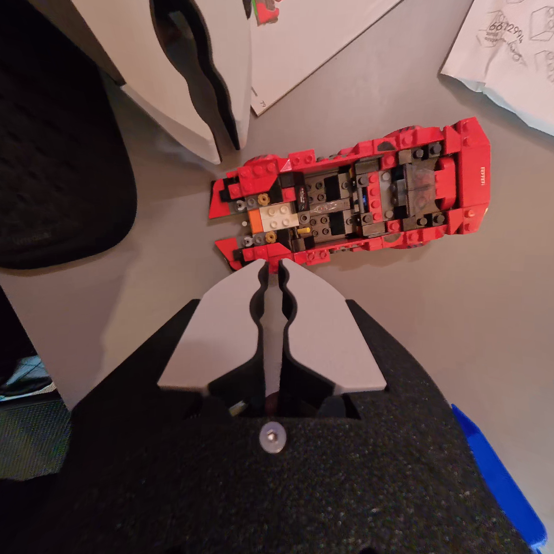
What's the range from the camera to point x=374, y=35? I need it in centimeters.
14.6

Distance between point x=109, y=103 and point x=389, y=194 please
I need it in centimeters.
18.9

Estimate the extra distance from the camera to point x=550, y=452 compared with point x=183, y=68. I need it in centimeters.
7.4

